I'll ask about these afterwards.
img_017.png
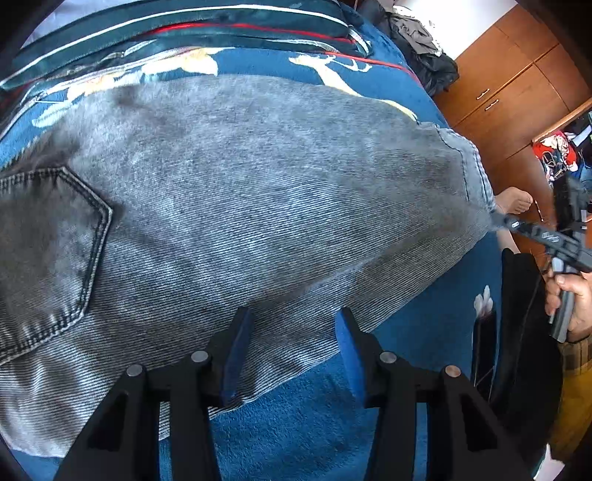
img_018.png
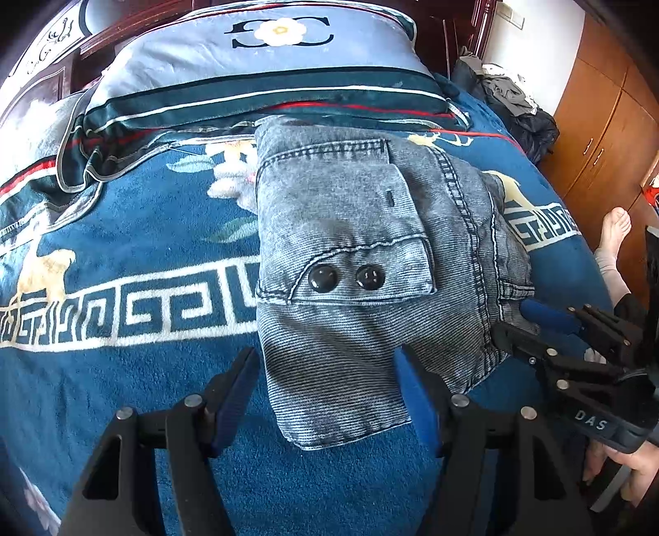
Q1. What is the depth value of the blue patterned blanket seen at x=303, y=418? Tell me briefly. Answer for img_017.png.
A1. The depth is 0.114 metres.

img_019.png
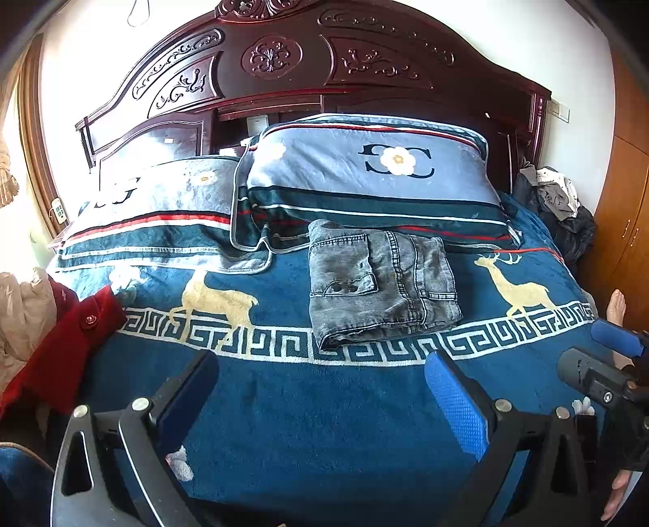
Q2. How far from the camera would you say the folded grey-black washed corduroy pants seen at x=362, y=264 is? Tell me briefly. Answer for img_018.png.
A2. That's 0.124 metres.

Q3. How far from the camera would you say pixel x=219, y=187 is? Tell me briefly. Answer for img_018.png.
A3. That's 0.229 metres.

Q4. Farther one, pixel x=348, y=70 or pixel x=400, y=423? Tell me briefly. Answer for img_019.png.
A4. Pixel x=348, y=70 is further away.

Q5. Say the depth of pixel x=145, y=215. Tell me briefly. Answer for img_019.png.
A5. Close to 0.455 metres.

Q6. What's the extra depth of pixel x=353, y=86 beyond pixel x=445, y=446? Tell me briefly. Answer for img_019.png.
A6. My estimate is 0.439 metres.

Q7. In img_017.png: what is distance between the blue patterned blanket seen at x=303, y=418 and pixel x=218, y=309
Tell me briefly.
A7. I get 0.086 metres.

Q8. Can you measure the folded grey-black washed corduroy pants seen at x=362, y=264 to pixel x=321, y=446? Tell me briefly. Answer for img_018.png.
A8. Around 0.091 metres.

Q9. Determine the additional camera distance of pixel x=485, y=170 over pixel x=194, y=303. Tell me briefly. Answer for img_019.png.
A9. Looks like 0.155 metres.

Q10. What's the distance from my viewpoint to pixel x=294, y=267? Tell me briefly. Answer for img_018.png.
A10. Maybe 0.125 metres.

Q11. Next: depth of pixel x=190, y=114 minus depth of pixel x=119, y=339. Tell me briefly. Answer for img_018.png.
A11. 0.132 metres farther.

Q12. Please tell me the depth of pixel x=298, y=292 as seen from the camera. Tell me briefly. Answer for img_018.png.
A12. About 0.122 metres from the camera.

